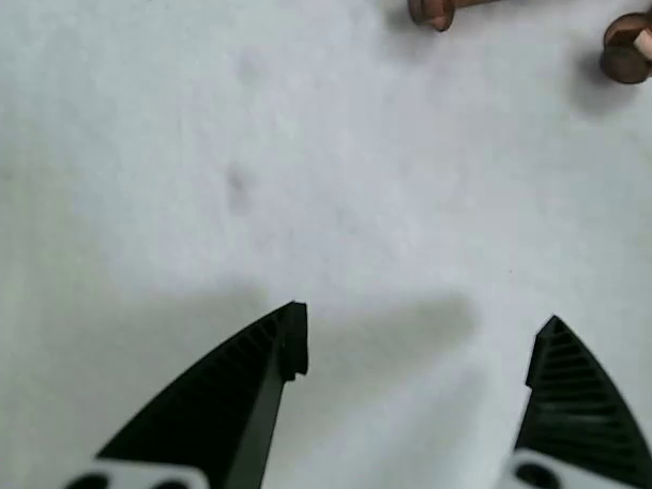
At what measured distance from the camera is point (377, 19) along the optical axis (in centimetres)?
15.0

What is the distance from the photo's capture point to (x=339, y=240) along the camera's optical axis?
14.2cm

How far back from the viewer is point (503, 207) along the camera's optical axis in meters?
0.141

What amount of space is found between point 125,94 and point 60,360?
0.269 ft

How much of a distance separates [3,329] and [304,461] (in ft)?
0.317

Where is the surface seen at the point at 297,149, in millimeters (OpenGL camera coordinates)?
(-9, 29, -146)

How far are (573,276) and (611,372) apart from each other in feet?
0.092

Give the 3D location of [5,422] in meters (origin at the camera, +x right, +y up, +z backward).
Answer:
(-0.093, -0.052, -0.140)

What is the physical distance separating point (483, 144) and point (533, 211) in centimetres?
2.4

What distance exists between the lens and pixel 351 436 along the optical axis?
134mm

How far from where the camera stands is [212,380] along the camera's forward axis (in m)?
0.096

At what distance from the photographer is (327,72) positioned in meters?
0.149

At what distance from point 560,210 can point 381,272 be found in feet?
0.179

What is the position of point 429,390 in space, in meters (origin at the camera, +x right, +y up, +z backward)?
(0.029, -0.041, -0.135)

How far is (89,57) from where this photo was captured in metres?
0.154

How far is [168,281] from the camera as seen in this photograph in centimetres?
14.3

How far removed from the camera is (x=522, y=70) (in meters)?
0.146

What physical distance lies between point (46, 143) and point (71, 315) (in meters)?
0.054
